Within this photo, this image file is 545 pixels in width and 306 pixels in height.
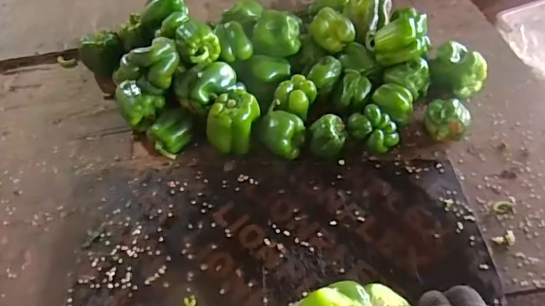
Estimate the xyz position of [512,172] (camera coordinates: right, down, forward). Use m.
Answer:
(0.357, 0.028, 0.673)

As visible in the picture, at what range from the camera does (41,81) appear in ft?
2.905

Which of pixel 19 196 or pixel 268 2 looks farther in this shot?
pixel 268 2

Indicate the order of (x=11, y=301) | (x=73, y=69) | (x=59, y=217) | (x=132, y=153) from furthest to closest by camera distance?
(x=73, y=69)
(x=132, y=153)
(x=59, y=217)
(x=11, y=301)

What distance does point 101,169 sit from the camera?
0.719 metres

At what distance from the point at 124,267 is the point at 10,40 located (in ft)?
2.059

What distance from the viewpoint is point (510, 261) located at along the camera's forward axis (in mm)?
592

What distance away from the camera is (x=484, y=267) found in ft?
1.869

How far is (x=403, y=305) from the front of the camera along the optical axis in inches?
13.61

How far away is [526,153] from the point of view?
27.31 inches

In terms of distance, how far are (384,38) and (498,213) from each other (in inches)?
12.55

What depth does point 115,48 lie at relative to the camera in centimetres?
83.8

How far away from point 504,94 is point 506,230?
0.898 ft

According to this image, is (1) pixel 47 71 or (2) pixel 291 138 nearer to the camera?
(2) pixel 291 138

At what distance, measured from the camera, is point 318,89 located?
751mm

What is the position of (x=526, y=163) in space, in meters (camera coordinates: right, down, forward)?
(0.385, 0.015, 0.686)

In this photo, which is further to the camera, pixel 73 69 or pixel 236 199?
pixel 73 69

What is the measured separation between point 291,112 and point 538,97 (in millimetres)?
427

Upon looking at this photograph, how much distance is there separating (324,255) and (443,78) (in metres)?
0.387

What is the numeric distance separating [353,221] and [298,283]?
115mm

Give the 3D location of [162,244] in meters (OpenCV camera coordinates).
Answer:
(-0.151, 0.125, 0.618)

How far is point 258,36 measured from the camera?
2.533ft

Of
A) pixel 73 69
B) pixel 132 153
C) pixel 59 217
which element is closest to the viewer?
pixel 59 217
